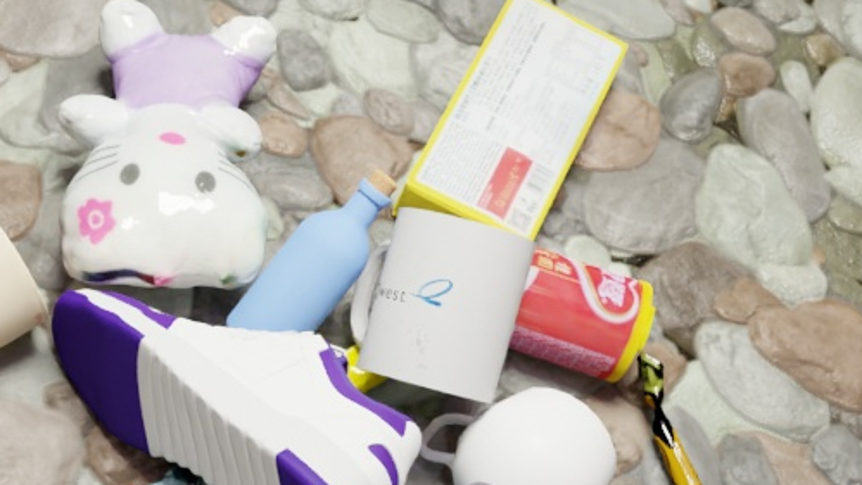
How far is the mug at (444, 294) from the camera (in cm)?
94.6
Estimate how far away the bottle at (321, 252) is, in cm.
96.1
